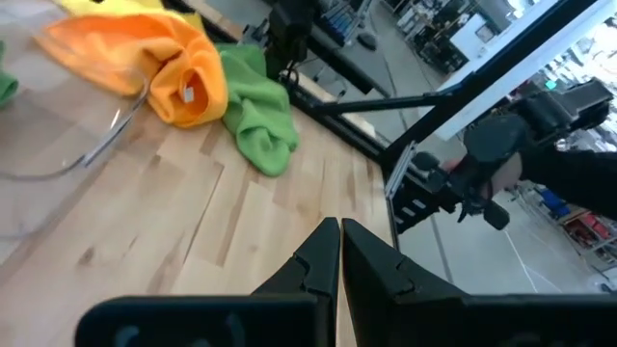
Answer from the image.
Prompt: What depth would a depth sensor at the camera report for point (498, 286)? [centimetres]
Response: 281 cm.

Prompt: closest to cam between point (596, 61) and point (65, 57)?
Response: Point (65, 57).

Prompt: Compute the depth of point (31, 85) in camera coordinates. [centimetres]
Response: 34 cm.

Prompt: Does the gap between the lens and point (260, 169) exceed 20 cm?
Response: Yes.

Prompt: From the camera, how far is point (443, 232)? [centimetres]
Response: 277 cm.

Prompt: Report the point-to-point distance between point (65, 57) and point (580, 57). [centimetres]
Response: 523 cm.

